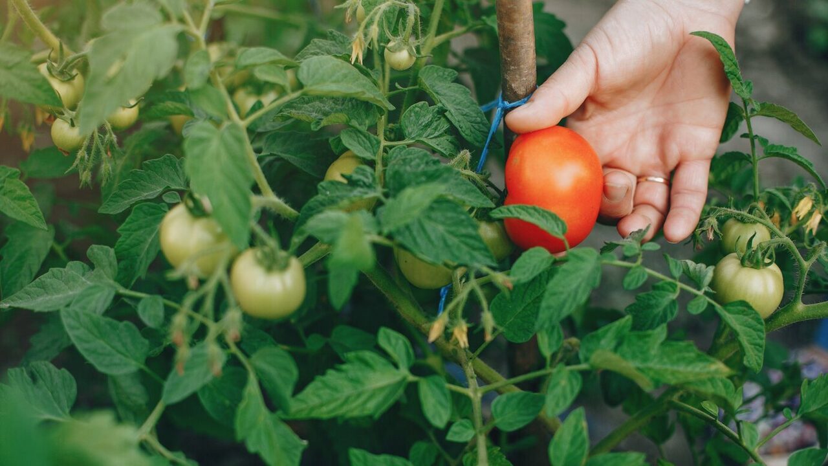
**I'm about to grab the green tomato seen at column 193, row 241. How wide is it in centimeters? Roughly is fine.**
4

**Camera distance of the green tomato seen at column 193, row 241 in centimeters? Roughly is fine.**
48

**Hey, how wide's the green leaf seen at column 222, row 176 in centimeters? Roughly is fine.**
3

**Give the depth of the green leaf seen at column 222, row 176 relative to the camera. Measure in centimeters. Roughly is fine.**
46

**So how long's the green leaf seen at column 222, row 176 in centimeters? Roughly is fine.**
7

